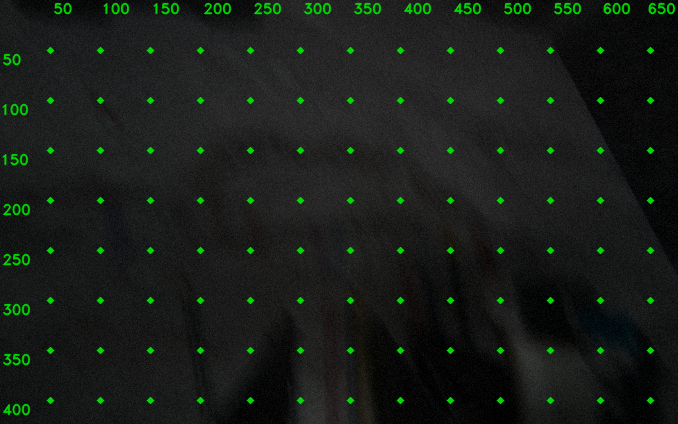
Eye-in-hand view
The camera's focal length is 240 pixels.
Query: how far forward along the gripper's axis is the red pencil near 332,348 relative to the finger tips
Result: 6.8 centimeters.
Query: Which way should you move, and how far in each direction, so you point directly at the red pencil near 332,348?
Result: Left 0.1 centimeters and down 11.3 centimeters.
